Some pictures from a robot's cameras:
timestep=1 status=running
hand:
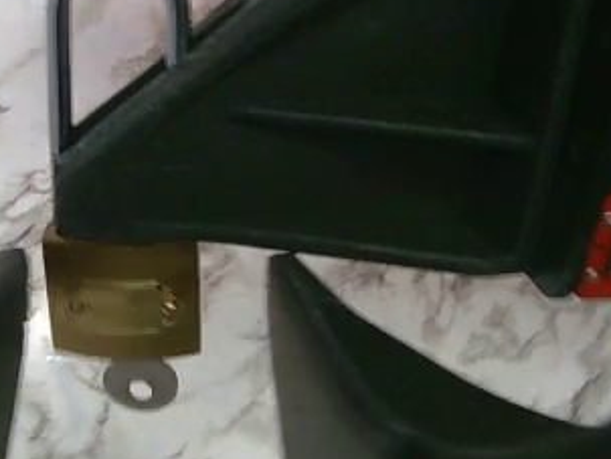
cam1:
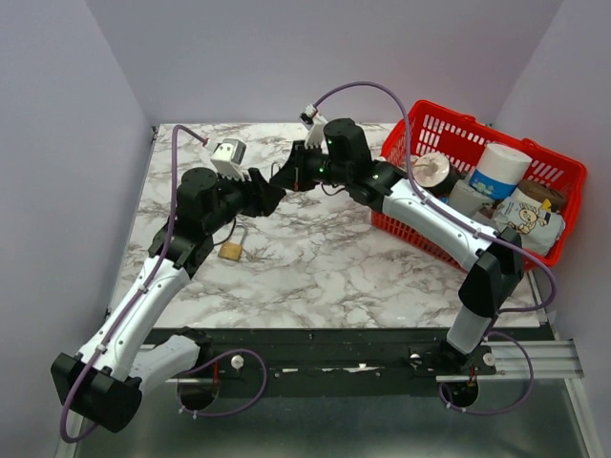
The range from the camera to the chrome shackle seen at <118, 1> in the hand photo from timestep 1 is 513 millimetres.
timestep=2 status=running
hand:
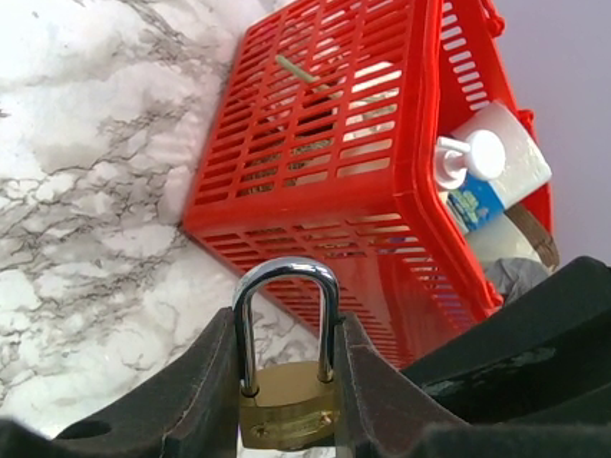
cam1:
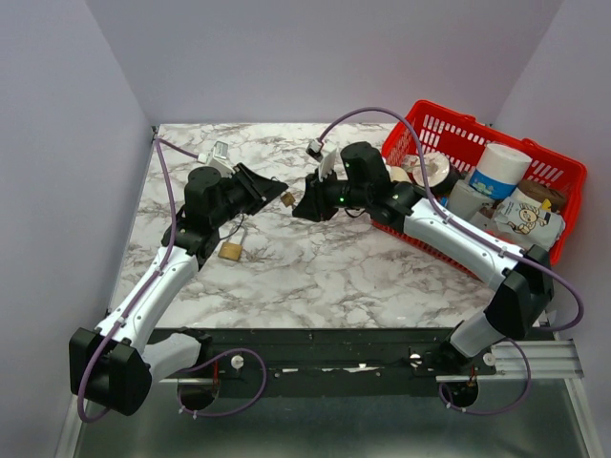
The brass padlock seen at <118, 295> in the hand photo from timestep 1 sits 149 millimetres from the camera.
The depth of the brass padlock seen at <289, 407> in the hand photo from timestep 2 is 147 millimetres.
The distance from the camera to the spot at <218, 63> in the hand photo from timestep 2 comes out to 572 millimetres.
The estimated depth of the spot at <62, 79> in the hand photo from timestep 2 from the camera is 411 millimetres.
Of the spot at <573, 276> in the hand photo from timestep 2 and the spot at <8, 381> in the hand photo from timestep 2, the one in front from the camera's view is the spot at <573, 276> in the hand photo from timestep 2.
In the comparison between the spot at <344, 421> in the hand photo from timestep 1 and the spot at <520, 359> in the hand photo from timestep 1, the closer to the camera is the spot at <344, 421> in the hand photo from timestep 1.
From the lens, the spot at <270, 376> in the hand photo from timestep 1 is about 481 millimetres away.
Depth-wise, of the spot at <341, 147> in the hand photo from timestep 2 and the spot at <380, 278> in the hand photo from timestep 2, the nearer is the spot at <341, 147> in the hand photo from timestep 2.
